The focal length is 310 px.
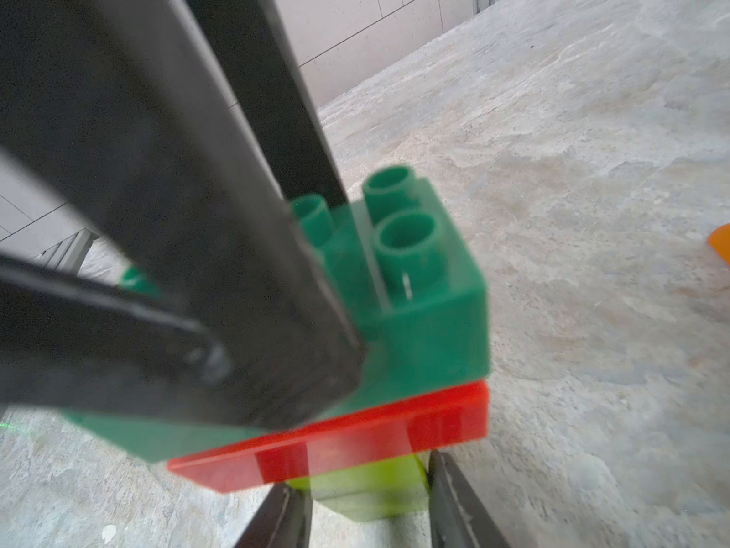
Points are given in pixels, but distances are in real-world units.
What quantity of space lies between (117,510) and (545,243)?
25.9cm

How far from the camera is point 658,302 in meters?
0.124

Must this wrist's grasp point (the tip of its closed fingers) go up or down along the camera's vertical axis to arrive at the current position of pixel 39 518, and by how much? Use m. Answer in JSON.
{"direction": "down", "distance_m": 0.074}

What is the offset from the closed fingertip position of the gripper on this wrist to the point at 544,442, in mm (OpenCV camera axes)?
(63, 1, 14)

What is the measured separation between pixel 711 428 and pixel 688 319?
40 mm

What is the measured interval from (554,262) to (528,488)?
0.100m

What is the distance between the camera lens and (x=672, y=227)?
0.143 m

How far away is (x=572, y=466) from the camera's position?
10.0cm

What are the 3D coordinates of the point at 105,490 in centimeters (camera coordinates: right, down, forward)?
(-14.3, 11.1, 16.5)

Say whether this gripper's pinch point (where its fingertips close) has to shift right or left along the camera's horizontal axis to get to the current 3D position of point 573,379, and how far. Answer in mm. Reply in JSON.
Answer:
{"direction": "right", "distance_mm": 79}

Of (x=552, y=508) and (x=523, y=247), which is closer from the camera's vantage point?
(x=552, y=508)

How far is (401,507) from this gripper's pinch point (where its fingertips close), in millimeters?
22

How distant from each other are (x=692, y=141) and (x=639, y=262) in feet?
0.306

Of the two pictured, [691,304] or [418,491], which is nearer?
[418,491]

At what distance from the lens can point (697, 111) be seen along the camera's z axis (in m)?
0.186

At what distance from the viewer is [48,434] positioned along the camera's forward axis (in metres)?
0.215

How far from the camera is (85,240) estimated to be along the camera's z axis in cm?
48.6

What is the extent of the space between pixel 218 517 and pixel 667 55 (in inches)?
15.63

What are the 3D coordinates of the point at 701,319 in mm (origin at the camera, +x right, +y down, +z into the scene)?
(129, 16, 115)

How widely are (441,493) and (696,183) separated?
0.191 meters

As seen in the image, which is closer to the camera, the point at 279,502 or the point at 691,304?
the point at 279,502

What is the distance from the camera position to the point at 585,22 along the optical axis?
32.4cm

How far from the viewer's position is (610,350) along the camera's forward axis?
0.390 feet

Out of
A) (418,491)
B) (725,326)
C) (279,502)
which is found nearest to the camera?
(279,502)

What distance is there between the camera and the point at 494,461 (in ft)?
0.355

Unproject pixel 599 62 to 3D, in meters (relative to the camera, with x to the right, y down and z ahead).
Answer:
(0.197, -0.165, 0.264)

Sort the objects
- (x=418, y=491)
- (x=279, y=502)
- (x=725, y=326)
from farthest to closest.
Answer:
(x=725, y=326) > (x=418, y=491) > (x=279, y=502)
